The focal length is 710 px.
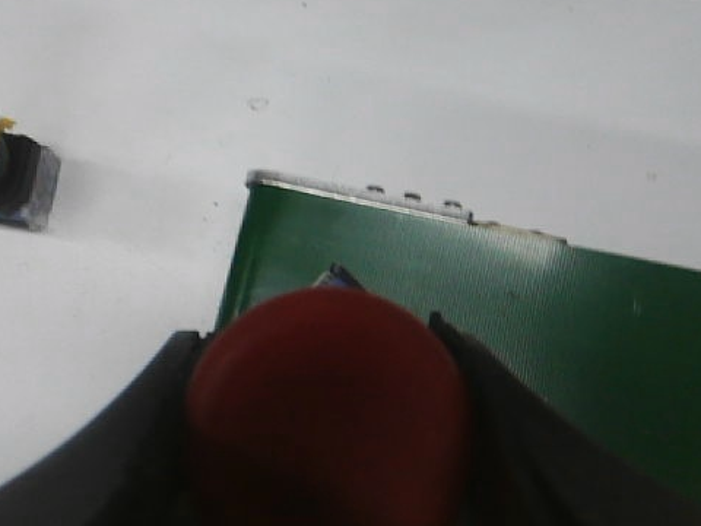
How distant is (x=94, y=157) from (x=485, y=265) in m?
0.183

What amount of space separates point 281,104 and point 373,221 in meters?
0.105

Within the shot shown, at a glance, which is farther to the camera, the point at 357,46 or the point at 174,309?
the point at 357,46

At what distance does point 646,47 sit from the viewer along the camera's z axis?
13.19 inches

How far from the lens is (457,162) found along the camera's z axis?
1.054 feet

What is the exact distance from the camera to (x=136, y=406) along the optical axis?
0.094 metres

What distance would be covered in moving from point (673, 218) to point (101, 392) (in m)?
0.256

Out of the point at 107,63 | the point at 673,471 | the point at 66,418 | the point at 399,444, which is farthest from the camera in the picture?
the point at 107,63

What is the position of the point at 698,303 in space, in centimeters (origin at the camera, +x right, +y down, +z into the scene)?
(11.5, 1.3, 24.7)

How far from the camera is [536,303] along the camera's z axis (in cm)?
24.5

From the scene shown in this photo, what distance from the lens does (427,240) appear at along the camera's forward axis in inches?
9.71

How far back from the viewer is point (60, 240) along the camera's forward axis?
1.021 ft

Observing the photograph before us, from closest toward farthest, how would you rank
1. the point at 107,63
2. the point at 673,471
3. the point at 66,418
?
1. the point at 673,471
2. the point at 66,418
3. the point at 107,63

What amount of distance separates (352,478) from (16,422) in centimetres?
24.6

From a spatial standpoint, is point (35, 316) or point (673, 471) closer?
point (673, 471)

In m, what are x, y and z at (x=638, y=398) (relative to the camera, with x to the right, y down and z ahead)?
(0.093, 0.043, 0.241)

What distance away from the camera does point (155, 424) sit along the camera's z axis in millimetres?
91

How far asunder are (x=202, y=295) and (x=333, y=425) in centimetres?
21.9

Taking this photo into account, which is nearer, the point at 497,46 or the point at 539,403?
the point at 539,403

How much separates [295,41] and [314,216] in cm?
12.2

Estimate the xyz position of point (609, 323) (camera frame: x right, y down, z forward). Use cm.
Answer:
(8.6, 2.0, 24.5)

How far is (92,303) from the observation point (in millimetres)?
307

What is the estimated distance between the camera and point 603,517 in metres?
0.072
